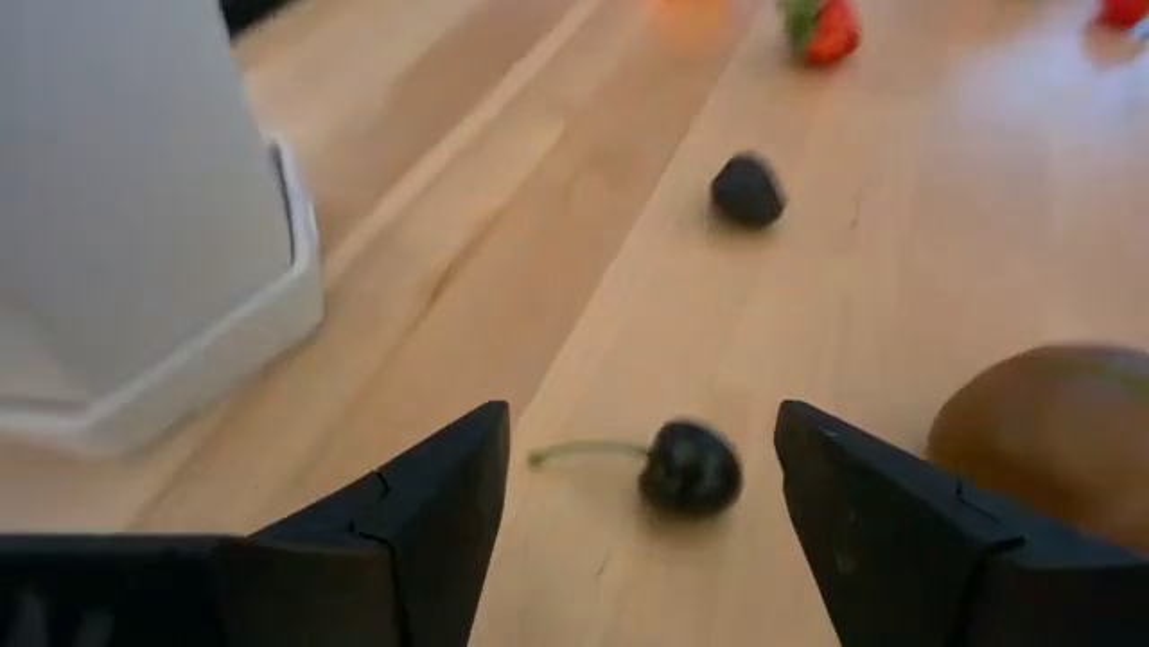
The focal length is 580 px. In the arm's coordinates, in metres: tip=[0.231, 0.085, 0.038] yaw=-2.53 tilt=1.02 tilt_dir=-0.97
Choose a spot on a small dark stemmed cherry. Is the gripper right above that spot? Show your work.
Small dark stemmed cherry: pixel (688, 469)
Going straight down, the gripper lands at: (615, 528)
Offset right in the image ≈ 0.017 m
Offset up in the image ≈ 0.009 m
Image right, in the arm's axes = (cos(yaw), sin(yaw)) = (cos(-2.53), sin(-2.53)) = (-0.819, -0.574)
Image up, in the arm's axes = (-sin(yaw), cos(yaw)) = (0.574, -0.819)
Move = offset right × image right + offset up × image up = 0.017 × (-0.819, -0.574) + 0.009 × (0.574, -0.819) = (-0.009, -0.017) m
New position = tip + move = (0.231, 0.085) + (-0.009, -0.017) = (0.222, 0.068) m
Distance to move = √((-0.009)² + (-0.017)²) = 0.019 m
Lined up (within 0.02 m)? 0.019 < 0.02, so yes
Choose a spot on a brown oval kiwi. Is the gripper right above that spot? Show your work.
Brown oval kiwi: pixel (1052, 437)
Going straight down, the gripper lands at: (615, 528)
Offset right in the image ≈ 0.088 m
Offset up in the image ≈ 0.004 m
Image right, in the arm's axes = (cos(yaw), sin(yaw)) = (cos(-2.53), sin(-2.53)) = (-0.819, -0.574)
Image up, in the arm's axes = (-sin(yaw), cos(yaw)) = (0.574, -0.819)
Move = offset right × image right + offset up × image up = 0.088 × (-0.819, -0.574) + 0.004 × (0.574, -0.819) = (-0.070, -0.054) m
New position = tip + move = (0.231, 0.085) + (-0.070, -0.054) = (0.161, 0.031) m
Distance to move = √((-0.070)² + (-0.054)²) = 0.088 m
Lined up (within 0.02 m)? 0.088 ≥ 0.02, so no
